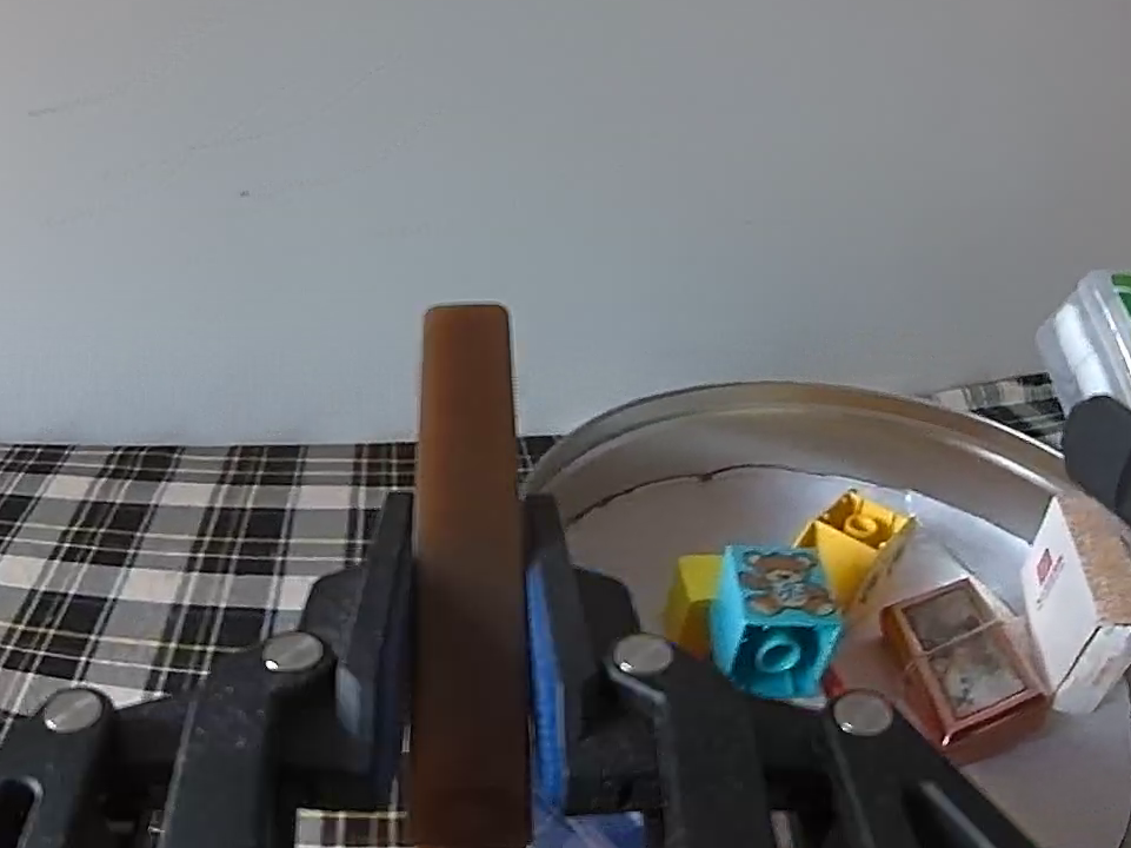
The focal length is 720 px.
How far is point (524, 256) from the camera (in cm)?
36.9
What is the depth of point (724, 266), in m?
0.383
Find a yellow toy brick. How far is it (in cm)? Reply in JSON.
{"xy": [696, 580], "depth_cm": 23.3}
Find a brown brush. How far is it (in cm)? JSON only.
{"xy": [466, 527], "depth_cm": 10.5}
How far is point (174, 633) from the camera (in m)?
0.246
